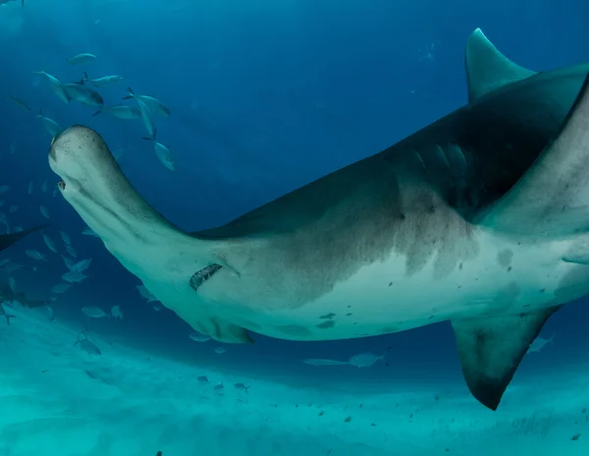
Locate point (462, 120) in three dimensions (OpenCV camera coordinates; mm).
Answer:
(882, -563, 2271)

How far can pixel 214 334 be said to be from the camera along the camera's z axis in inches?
79.7

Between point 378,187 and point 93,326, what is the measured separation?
65.2 feet

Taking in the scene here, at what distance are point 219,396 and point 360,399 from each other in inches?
284

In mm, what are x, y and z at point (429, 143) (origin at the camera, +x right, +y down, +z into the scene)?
(639, -398, 2053)

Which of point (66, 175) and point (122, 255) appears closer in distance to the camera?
point (66, 175)

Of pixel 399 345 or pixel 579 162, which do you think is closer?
pixel 579 162

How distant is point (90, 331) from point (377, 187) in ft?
66.2

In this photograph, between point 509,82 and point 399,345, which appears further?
point 399,345

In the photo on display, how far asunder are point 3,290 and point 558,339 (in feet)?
67.2

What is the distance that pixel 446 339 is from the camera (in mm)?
18578

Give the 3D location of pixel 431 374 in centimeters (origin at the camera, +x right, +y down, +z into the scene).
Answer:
(664, 711, 2100)

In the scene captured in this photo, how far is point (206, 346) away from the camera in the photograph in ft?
62.3

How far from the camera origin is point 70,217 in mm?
16562

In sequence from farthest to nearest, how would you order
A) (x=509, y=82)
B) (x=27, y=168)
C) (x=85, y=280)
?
1. (x=85, y=280)
2. (x=27, y=168)
3. (x=509, y=82)

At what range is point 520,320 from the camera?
2.68m

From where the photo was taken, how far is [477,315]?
2.45 meters

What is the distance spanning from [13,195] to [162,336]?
8.33 metres

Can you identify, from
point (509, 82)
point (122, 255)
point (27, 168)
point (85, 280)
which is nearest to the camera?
point (122, 255)

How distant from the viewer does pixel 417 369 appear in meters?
20.6

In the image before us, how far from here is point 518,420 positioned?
60.0 feet

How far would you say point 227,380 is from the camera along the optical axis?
20.7m

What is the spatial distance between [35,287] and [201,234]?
20809 millimetres
